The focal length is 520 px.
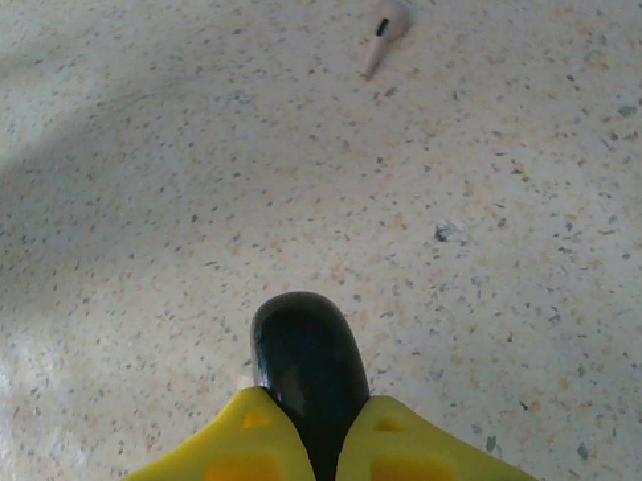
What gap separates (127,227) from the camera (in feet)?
0.852

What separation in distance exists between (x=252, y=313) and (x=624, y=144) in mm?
150

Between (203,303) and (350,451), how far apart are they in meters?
0.167

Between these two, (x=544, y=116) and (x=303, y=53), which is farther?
(x=303, y=53)

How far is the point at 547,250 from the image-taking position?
6.74 inches

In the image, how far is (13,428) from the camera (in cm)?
26.2

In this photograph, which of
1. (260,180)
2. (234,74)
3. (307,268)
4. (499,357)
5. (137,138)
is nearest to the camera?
(499,357)

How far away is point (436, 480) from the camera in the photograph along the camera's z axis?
7.0cm

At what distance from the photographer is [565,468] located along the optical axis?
0.508 ft

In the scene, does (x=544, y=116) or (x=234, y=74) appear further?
(x=234, y=74)

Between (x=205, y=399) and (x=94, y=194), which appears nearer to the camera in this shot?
(x=205, y=399)

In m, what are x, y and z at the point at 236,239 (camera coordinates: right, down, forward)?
(-0.037, 0.000, 0.228)

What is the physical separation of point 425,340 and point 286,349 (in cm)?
9.8

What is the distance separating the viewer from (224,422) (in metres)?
0.081

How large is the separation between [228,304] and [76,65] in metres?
0.194

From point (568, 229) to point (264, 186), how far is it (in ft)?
0.404

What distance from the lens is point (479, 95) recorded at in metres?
0.194

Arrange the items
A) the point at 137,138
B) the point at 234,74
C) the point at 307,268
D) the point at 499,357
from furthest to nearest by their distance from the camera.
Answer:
the point at 137,138 → the point at 234,74 → the point at 307,268 → the point at 499,357

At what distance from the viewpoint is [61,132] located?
11.91 inches

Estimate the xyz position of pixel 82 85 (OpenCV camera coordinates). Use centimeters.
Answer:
(-14.1, -9.2, 30.4)

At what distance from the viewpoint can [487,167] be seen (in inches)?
7.35

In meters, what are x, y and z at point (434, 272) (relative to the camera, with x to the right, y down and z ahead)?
(0.041, 0.012, 0.186)

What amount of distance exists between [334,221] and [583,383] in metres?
0.104
